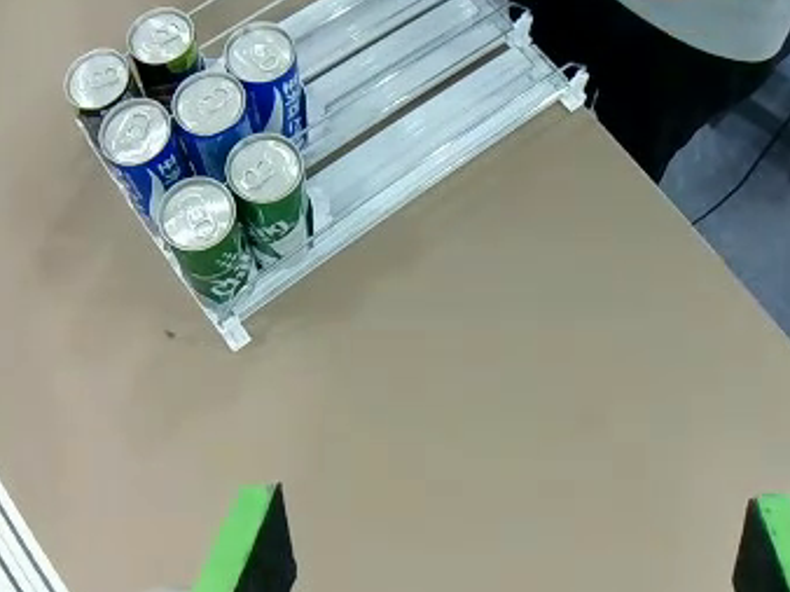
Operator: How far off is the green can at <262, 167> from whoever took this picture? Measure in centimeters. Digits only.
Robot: 53.8
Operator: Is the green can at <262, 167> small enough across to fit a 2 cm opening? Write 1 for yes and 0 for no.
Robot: 0
